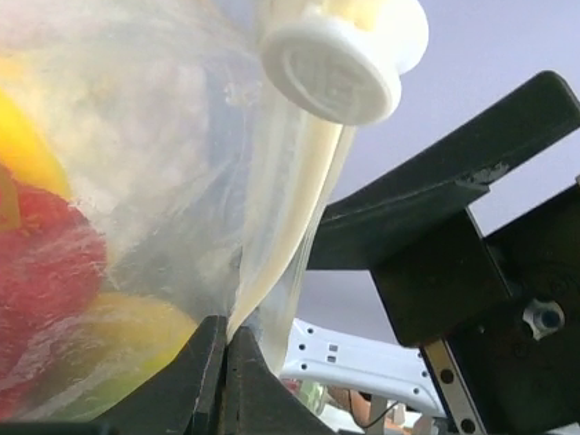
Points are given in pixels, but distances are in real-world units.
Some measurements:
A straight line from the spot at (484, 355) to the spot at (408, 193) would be 7.7 centimetres long.
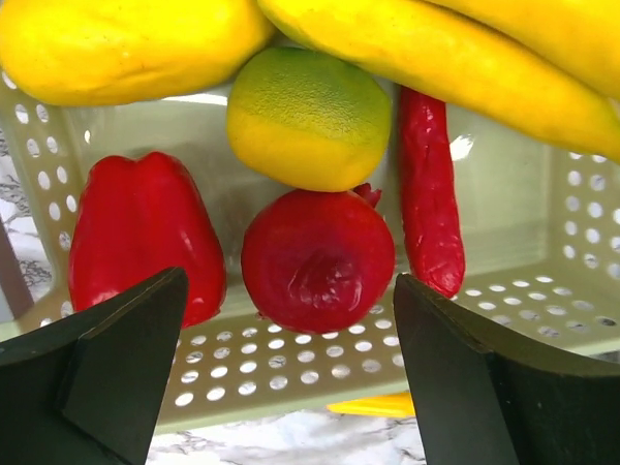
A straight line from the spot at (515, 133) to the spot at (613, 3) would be 10.1 centimetres long.
